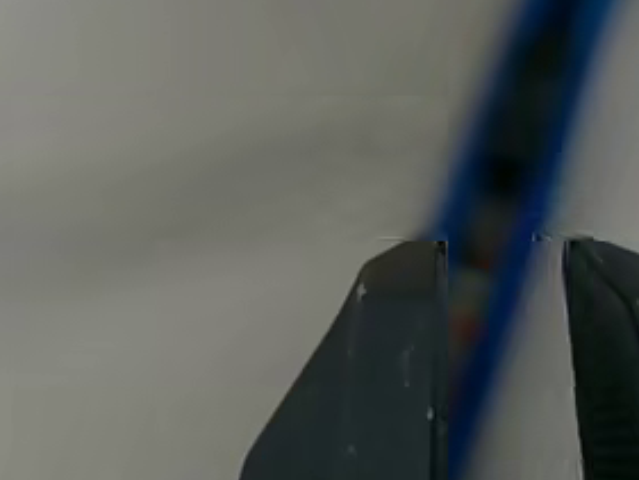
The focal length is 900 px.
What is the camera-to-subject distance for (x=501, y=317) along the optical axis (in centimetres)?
11.3

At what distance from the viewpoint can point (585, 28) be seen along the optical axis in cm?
13.3

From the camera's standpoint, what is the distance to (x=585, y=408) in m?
0.084

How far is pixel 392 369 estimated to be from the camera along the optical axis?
0.069m

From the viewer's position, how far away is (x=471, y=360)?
0.358 ft

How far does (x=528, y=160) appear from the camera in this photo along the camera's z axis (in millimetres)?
125

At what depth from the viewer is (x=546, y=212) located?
123 mm
